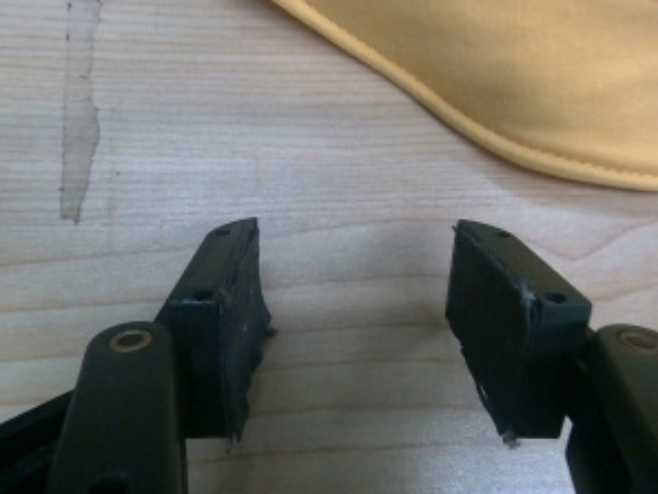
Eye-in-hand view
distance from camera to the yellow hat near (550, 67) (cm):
11
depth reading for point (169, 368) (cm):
6
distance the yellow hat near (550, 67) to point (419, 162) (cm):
4
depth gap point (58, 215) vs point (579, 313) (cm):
4
